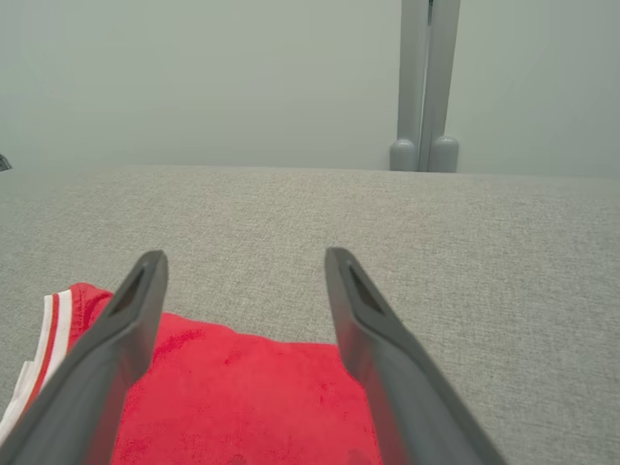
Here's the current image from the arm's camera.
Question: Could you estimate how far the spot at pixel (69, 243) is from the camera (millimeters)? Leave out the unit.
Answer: 328

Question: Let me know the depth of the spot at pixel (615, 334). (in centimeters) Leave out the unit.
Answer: 23

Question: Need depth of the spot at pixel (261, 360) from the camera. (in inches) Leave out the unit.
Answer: 8

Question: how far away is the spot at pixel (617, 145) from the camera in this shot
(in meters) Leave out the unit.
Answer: 0.59

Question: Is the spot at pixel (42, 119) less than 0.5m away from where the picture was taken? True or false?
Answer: false

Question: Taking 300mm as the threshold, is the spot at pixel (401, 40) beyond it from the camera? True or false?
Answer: true

